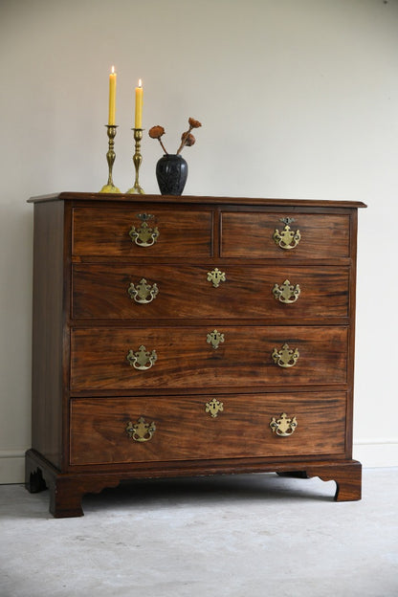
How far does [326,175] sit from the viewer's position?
3951 millimetres

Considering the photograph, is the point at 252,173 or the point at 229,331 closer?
the point at 229,331

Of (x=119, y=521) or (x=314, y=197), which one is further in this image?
(x=314, y=197)

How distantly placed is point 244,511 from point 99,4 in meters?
2.03

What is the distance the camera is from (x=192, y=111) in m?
3.78

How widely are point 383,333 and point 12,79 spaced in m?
1.87

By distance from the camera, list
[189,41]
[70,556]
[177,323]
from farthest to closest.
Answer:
1. [189,41]
2. [177,323]
3. [70,556]

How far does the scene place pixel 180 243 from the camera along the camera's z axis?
3184 millimetres

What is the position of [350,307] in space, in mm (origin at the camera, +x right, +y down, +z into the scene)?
(552, 33, 3371)

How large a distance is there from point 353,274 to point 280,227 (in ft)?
1.08

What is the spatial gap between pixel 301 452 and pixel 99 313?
89 centimetres

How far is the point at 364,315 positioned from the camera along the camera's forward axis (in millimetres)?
4016

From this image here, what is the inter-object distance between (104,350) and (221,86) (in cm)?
131

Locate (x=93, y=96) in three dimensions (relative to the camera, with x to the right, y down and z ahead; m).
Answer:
(-0.42, -0.80, 3.67)

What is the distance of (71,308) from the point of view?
3098 millimetres

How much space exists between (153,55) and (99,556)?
2.01m

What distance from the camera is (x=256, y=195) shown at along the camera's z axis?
12.7ft

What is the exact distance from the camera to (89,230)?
3096 mm

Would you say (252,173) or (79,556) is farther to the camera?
(252,173)

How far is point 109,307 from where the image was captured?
10.3ft

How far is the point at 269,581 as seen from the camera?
253cm

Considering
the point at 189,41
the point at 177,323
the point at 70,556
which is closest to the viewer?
the point at 70,556

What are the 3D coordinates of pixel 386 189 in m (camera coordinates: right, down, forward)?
(0.82, -0.47, 4.02)
